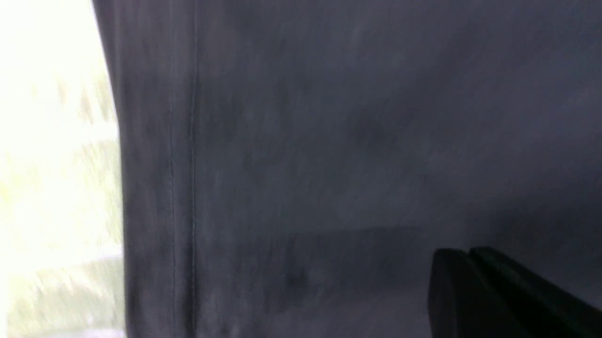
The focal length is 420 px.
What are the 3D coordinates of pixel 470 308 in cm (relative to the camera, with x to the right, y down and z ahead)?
(3.5, 2.8, 8.8)

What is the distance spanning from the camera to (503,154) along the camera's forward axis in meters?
0.135

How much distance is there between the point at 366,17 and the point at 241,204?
6.9cm

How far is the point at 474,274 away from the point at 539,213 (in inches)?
2.12

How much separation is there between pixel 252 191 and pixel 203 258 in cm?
3.0

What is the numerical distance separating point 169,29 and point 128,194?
0.175ft

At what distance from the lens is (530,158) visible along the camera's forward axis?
0.442 feet

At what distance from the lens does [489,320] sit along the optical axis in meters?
0.084

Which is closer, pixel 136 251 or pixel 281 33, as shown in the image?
pixel 281 33

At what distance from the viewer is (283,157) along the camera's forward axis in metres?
0.135

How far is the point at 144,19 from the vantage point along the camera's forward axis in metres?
0.116

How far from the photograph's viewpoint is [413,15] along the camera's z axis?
121 mm

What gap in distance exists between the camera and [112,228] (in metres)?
0.140

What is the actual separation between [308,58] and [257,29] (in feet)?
0.054

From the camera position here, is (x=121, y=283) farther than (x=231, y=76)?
Yes

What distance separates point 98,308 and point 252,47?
0.105m

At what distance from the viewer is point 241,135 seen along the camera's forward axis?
13.2cm

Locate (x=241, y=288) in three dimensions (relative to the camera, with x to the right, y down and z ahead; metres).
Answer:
(-0.021, 0.040, 0.149)

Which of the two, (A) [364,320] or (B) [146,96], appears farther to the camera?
(A) [364,320]

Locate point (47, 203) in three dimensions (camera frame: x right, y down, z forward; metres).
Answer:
(-0.080, 0.009, 0.135)

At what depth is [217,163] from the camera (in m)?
0.134
